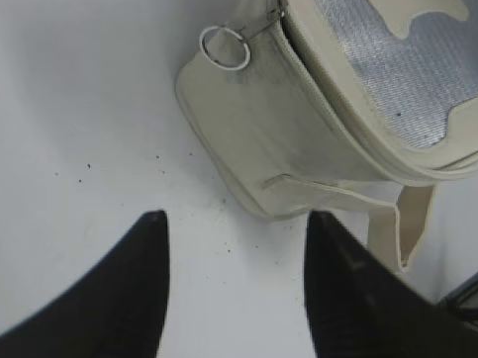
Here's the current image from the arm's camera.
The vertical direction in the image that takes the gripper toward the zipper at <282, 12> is up.
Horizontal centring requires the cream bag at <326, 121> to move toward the left.
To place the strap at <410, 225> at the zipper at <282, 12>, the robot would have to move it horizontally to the left in the image.
